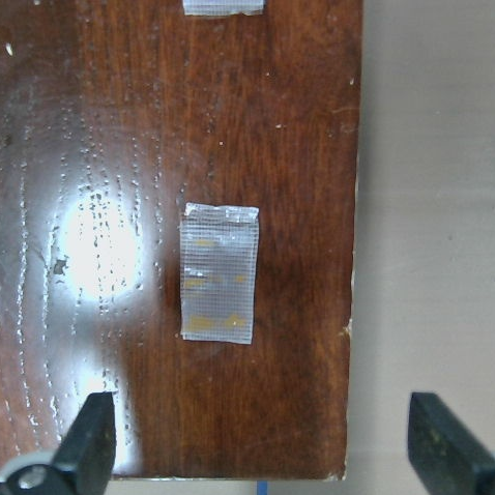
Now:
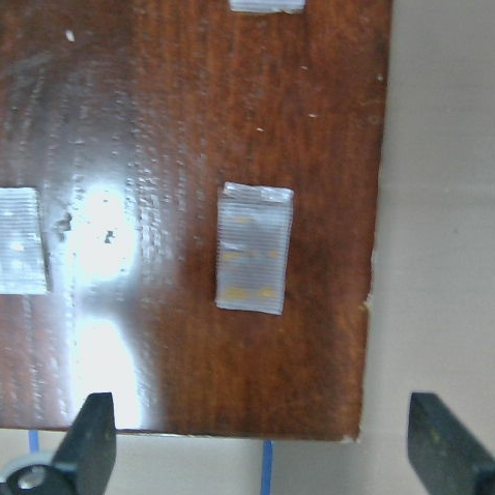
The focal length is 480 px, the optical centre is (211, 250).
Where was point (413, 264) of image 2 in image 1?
[405, 275]
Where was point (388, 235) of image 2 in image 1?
[378, 246]
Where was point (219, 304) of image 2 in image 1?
[184, 336]
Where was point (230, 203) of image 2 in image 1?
[192, 225]
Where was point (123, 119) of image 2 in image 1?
[71, 138]
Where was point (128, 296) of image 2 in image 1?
[85, 330]
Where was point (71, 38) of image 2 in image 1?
[11, 52]
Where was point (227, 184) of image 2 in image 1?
[188, 205]
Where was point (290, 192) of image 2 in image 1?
[257, 210]
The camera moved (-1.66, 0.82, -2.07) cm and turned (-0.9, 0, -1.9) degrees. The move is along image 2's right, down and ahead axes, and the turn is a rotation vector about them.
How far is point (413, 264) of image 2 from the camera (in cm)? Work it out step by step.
Same point in image 1: (405, 275)
Lens distortion: small
Corrected for the turn = (405, 275) rotated by (0.9, 0, 1.9) degrees = (404, 274)
Disparity in y = 274 - 264 = 10 px
Pixels from centre = 274 - 250 = 24 px
Depth = (focal length × move down - pixels from centre × move ahead) / disparity = (480 × 0.82 - 24 × (-2.07)) / 10 = (393.6 - (-49.68)) / 10 = 443.28 / 10 = 44.3 cm
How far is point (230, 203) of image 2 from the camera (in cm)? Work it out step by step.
Same point in image 1: (192, 225)
Lens distortion: small
Corrected for the turn = (192, 225) rotated by (0.9, 0, 1.9) degrees = (193, 217)
Disparity in x = 193 - 230 = -37 px
Pixels from centre = 193 - 211 = -18 px
Depth = (focal length × move right - pixels from centre × move ahead) / disparity = (480 × (-1.66) - (-18) × (-2.07)) / (-37) = (-796.8 - 37.26) / (-37) = -834.06 / (-37) = 22.5 cm
